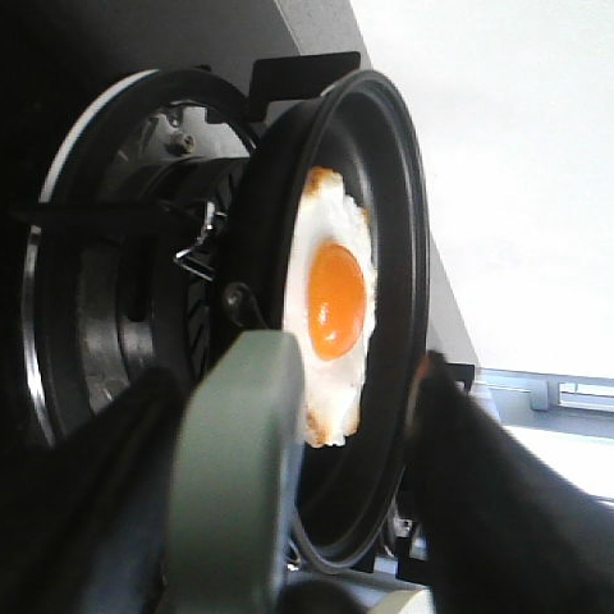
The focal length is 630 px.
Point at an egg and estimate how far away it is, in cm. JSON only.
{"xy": [330, 274], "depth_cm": 21.2}
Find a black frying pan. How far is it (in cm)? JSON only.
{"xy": [353, 131], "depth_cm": 23.9}
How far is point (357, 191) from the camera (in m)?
0.262
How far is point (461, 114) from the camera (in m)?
0.549
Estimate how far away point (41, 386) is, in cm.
18.4
